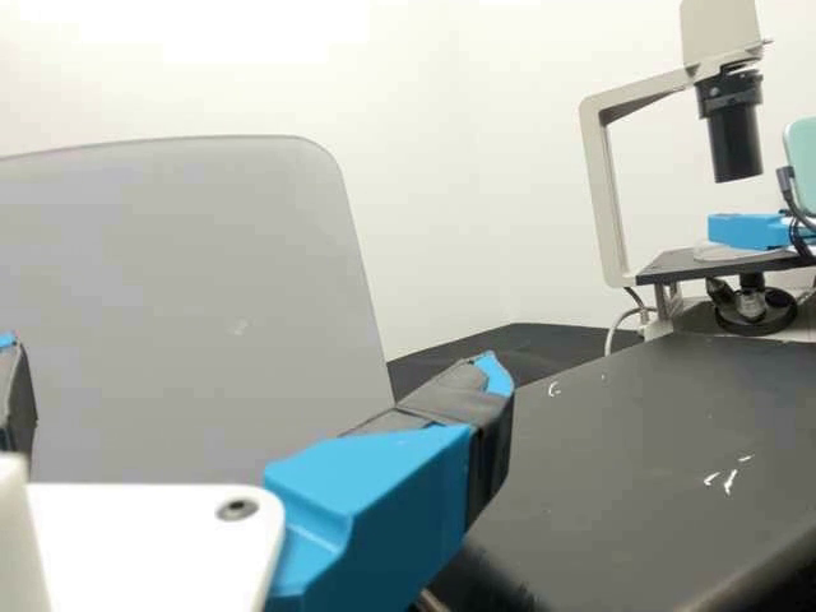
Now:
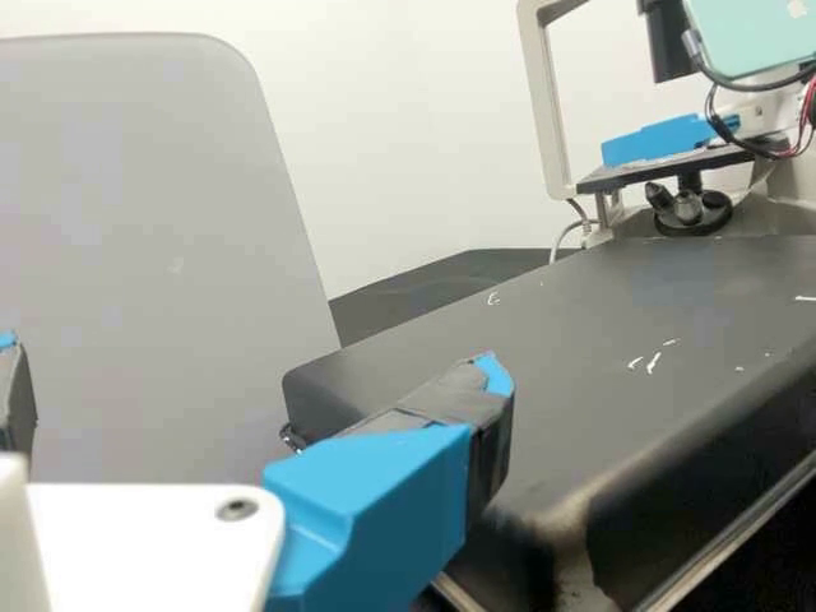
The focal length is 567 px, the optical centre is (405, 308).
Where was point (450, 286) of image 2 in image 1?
hidden
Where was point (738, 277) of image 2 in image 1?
[810, 390]
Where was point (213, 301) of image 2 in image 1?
[286, 377]
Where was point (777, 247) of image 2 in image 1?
out of view
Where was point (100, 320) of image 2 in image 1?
[185, 392]
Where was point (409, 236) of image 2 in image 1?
[458, 306]
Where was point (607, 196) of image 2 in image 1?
[666, 287]
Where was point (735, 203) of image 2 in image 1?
[799, 303]
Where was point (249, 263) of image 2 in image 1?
[321, 342]
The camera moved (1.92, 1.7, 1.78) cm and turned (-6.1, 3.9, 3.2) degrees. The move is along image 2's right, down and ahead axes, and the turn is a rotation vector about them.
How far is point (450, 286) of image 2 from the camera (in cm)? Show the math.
Same point in image 1: hidden, so can't triangulate
Estimated depth ≈ 106.5 cm
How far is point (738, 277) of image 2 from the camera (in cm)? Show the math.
Same point in image 1: (810, 390)
Lens distortion: small
Without the rotation = (810, 390) rotated by (6.1, -3.9, -3.2) degrees = (754, 306)
Shift in y = 306 - 277 = 29 px
Pixels from centre = 306 - 308 = -2 px
Depth = (focal length * move down - pixels from centre * move ahead) / shift = (567 * 1.7 - (-2) * 1.78) / 29 = (963.9 - (-3.56)) / 29 = 967.46 / 29 = 33.4 cm
